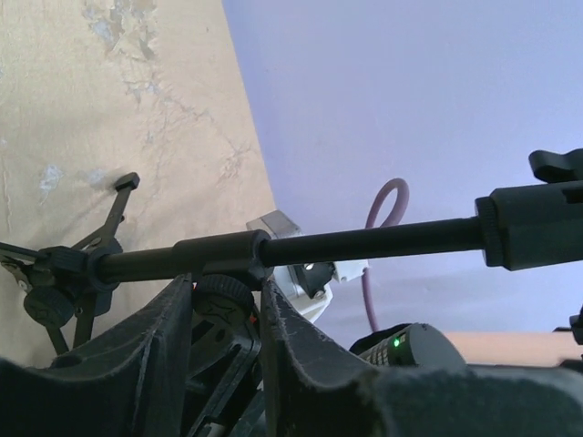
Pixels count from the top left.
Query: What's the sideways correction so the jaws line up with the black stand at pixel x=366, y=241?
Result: 4.7 cm right.
